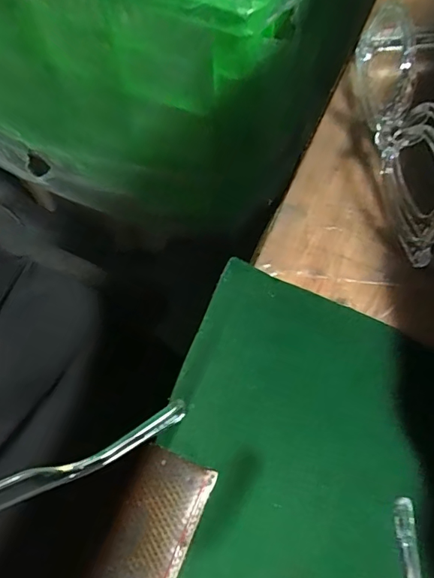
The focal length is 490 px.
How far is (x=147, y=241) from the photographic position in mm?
785

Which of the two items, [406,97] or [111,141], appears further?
[111,141]

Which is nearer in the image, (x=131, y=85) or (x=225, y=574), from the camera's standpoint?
(x=225, y=574)

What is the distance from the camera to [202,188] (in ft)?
2.200

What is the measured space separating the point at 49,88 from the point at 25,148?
0.131 m

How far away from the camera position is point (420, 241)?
0.269m

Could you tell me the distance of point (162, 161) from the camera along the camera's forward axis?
2.195 ft

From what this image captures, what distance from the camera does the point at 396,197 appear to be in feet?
0.962

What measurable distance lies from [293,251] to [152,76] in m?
0.364

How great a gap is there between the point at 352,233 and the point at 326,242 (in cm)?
1.6

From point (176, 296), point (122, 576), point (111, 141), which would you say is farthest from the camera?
point (176, 296)

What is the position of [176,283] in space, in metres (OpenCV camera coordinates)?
(-0.063, -0.008, 0.785)

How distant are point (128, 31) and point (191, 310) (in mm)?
418

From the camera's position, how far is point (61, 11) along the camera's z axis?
1.738 ft

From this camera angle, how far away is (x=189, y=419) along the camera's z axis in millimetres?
240

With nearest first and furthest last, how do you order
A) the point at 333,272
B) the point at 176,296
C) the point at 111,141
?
1. the point at 333,272
2. the point at 111,141
3. the point at 176,296

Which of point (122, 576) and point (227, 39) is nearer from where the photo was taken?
point (122, 576)

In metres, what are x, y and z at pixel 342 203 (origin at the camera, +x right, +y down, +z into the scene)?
(0.075, -0.050, 0.293)

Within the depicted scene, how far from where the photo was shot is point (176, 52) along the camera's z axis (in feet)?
1.673

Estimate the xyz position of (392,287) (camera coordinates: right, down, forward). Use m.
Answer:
(0.097, 0.000, 0.269)

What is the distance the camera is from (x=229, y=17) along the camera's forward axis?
448 mm

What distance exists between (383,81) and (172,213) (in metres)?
0.419

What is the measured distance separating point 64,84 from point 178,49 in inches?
7.69
